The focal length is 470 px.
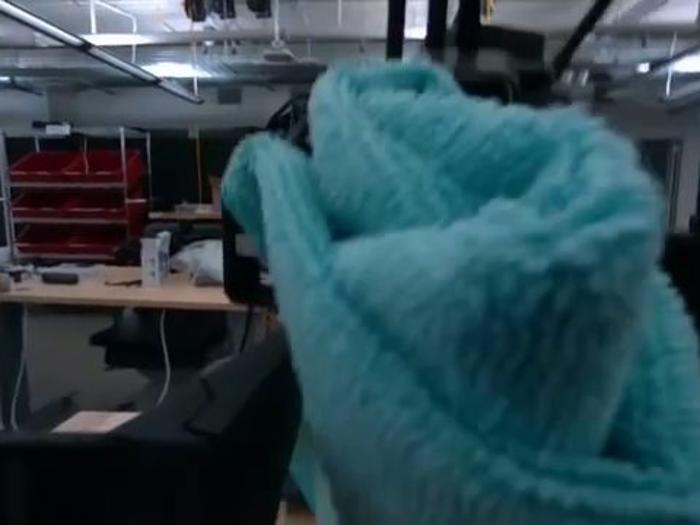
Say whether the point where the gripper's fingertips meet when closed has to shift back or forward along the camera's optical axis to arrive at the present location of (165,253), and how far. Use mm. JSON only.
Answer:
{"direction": "forward", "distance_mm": 1961}

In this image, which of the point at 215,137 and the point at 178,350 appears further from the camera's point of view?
the point at 215,137

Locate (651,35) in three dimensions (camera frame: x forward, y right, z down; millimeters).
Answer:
(4193, 2749, -2070)

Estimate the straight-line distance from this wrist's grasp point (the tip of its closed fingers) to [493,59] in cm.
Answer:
14.4

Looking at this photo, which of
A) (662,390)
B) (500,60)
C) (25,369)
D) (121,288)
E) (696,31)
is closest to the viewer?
(662,390)

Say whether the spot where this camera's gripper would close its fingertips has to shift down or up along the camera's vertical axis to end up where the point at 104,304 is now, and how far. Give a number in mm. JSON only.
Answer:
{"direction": "down", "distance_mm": 137}

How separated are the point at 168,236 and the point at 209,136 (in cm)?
275.4

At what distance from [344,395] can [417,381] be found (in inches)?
0.42

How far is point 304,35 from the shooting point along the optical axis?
4151 millimetres

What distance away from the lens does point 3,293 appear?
1.84 m

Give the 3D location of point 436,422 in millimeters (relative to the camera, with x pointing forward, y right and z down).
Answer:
(61, 11, 21)

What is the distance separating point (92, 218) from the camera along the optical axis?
4.29 meters

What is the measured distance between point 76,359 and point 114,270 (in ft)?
3.73

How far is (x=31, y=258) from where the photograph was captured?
426.1 cm

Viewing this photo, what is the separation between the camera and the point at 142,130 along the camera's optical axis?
444.3 cm

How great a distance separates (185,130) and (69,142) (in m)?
1.06

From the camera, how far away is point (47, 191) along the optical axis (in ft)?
14.28

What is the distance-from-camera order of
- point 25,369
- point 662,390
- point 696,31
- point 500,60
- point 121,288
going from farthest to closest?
point 696,31 > point 25,369 > point 121,288 > point 500,60 > point 662,390

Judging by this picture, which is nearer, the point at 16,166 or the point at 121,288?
the point at 121,288

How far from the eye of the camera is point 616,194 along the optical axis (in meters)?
0.06

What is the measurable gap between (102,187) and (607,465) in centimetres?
486.6

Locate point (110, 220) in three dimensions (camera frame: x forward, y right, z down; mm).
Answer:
(4287, -2146, -372)

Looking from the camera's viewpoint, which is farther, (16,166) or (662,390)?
(16,166)

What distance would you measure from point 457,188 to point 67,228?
16.278 feet

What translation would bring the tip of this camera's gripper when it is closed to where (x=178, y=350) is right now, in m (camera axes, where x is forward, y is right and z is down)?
(1.982, -0.764, 0.368)

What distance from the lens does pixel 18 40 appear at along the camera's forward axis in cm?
420.9

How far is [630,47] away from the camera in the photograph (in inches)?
167.37
